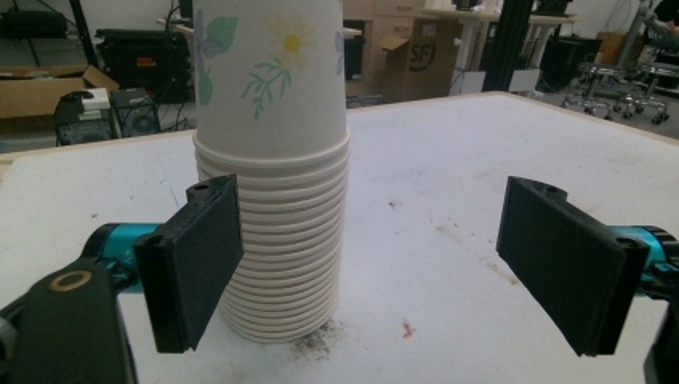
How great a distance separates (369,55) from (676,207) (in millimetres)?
2812

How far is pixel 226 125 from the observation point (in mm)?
130

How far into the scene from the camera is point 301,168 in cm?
14.0

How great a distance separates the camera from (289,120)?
130 mm

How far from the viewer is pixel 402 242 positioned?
0.272 metres

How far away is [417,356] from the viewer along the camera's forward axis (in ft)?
0.613

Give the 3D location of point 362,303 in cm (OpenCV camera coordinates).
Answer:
(1.4, 7.0, 21.7)

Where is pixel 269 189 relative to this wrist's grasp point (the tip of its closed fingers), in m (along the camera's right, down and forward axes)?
(-0.038, -0.008, 0.027)

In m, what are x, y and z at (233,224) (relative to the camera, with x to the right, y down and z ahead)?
(-0.030, 0.009, 0.096)

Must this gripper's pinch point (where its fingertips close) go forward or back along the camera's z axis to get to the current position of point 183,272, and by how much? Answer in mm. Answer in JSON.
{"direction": "back", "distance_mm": 43}

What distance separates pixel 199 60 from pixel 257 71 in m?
0.025

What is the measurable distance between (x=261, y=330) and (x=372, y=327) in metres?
0.063

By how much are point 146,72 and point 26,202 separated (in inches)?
100.62

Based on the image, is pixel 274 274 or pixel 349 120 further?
pixel 349 120

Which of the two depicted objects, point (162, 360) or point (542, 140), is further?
point (542, 140)

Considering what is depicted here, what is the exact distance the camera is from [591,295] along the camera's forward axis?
71mm

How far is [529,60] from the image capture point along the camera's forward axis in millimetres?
2646

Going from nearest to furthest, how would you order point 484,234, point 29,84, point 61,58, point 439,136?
1. point 484,234
2. point 439,136
3. point 29,84
4. point 61,58

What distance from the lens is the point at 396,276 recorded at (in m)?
0.239

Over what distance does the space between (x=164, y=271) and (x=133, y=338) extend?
15.6 cm

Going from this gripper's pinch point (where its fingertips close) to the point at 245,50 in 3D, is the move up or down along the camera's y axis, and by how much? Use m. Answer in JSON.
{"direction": "up", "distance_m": 0.056}

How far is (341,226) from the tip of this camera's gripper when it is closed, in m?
0.066

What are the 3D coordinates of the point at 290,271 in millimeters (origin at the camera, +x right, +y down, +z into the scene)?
(-23, 38, 164)

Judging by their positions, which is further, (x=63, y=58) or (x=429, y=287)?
(x=63, y=58)

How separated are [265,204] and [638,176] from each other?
462mm

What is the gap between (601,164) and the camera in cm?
42.9

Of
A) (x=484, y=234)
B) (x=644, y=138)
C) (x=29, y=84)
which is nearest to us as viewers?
(x=484, y=234)
